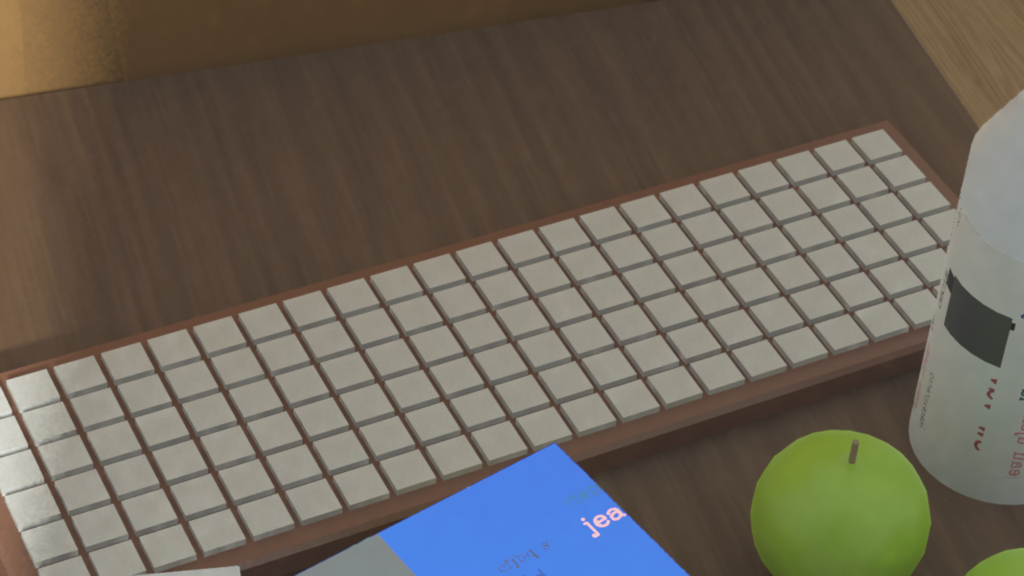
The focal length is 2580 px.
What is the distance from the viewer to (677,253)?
41.79 inches

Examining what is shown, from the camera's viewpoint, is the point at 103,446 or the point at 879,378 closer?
the point at 103,446

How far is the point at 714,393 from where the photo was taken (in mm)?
1005

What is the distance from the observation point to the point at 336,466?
3.157 feet

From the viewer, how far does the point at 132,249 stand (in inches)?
42.10

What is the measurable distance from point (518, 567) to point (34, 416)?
43.3cm

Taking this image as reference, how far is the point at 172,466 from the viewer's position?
37.71 inches

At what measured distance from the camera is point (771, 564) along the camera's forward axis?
0.93 meters

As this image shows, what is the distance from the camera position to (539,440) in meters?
0.98

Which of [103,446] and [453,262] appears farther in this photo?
[453,262]

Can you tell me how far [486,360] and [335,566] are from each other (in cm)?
43.2

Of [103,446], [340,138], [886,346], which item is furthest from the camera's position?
[340,138]

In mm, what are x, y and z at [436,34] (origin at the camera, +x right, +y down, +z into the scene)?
(-35, -117, 1192)

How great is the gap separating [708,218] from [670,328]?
0.07 meters

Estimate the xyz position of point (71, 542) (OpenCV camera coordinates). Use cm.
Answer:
(-15.9, 9.1, 92.8)

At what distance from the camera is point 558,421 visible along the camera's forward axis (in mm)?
985

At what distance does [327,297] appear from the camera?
1.03 meters

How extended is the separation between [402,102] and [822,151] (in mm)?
188

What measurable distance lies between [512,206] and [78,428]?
0.740 feet

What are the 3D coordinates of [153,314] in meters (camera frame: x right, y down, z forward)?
(-0.145, 0.010, 1.042)

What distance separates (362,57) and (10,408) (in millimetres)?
273

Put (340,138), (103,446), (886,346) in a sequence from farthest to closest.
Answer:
(340,138) → (886,346) → (103,446)
